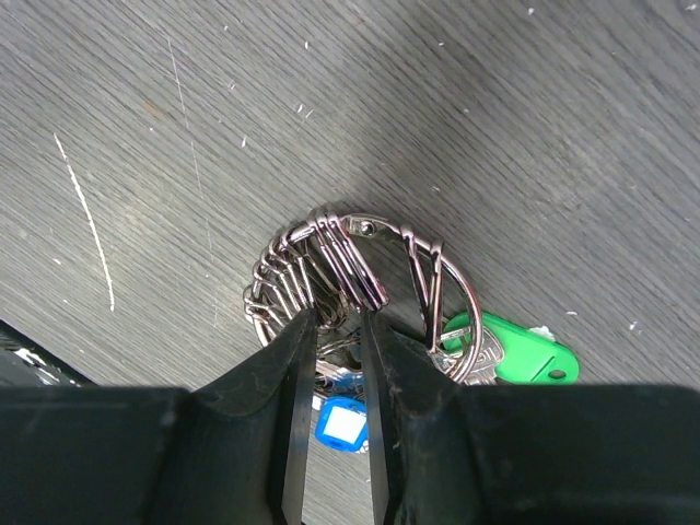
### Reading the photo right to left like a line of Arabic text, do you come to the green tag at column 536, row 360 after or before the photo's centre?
Before

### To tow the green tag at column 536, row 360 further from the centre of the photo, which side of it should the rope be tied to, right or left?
Right

